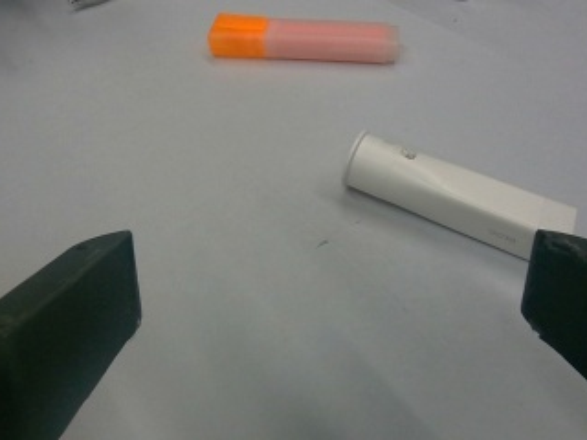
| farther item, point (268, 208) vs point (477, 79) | Point (477, 79) |
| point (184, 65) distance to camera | 0.250 m |
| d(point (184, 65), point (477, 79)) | 0.177 m |
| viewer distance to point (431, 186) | 0.157 m |
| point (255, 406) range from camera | 0.133 m |
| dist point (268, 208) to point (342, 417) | 0.091 m |
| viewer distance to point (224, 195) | 0.187 m |
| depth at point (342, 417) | 0.130 m |
